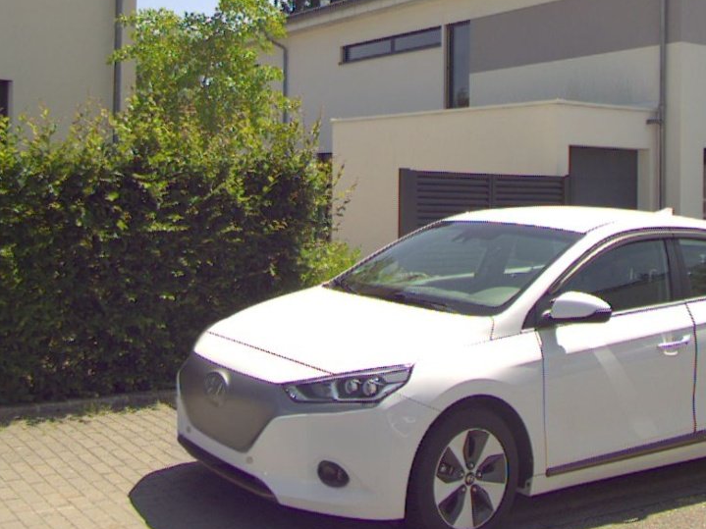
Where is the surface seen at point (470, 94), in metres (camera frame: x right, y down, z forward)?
(2.67, -3.77, 22.35)

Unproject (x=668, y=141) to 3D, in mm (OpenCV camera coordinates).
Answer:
(5775, -2215, 18431)

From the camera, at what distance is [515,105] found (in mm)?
17571

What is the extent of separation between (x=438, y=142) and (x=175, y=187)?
12.1m

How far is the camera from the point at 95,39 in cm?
1152

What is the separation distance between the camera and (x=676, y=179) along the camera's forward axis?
18.4 meters

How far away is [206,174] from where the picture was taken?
7.48 m

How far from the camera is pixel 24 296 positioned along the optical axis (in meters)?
6.61

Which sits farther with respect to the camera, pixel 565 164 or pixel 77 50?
pixel 565 164

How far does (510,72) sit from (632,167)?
12.6 feet

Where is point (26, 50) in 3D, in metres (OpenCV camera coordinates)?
(-3.89, -2.44, 11.00)

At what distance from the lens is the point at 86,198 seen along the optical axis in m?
6.83

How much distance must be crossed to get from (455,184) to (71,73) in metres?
6.49

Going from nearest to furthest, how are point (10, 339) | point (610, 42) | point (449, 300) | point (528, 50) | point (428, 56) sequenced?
1. point (449, 300)
2. point (10, 339)
3. point (610, 42)
4. point (528, 50)
5. point (428, 56)

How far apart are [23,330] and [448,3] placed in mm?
17793

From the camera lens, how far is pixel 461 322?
15.1 feet

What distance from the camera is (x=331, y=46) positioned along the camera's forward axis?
1044 inches

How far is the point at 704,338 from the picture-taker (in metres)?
5.48

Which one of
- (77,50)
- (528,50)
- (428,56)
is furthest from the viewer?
(428,56)

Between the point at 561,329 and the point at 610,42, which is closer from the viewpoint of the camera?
the point at 561,329

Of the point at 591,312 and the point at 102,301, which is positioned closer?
the point at 591,312

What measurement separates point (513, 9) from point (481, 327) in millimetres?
17755

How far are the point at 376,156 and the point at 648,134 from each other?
5.30 metres
